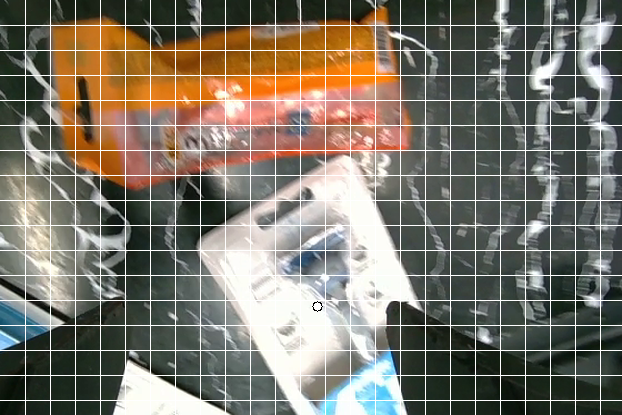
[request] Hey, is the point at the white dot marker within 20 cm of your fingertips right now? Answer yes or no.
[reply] Yes.
